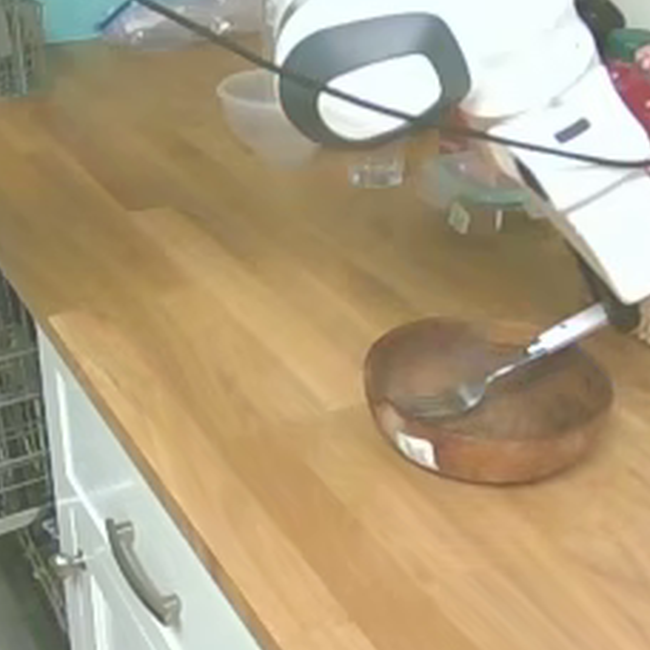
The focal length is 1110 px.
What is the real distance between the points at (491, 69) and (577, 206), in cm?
9.2
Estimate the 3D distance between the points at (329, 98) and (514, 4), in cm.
11.1
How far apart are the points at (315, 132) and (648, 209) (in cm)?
19.4
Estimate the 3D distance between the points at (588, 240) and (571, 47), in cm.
11.0
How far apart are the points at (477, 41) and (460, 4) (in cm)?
2.4
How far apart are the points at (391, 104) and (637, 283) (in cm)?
17.9
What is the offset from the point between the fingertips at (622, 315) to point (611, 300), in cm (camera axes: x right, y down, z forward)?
-1.7, -0.9, -2.8
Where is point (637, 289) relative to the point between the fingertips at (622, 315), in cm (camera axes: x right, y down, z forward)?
-3.9, -1.1, -14.2
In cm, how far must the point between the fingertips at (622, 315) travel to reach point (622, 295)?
14.7
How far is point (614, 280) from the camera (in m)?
0.645
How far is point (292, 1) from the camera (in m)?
0.661
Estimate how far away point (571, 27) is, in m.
0.622
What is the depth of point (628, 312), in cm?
77.7
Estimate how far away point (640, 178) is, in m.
0.625
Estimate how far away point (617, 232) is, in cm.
62.9
